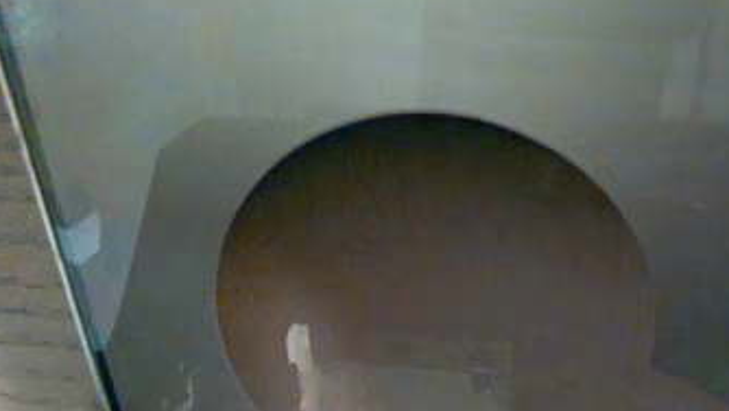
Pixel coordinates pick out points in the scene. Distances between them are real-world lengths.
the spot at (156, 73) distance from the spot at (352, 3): 2 cm
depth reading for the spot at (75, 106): 8 cm
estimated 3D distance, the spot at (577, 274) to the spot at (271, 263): 3 cm
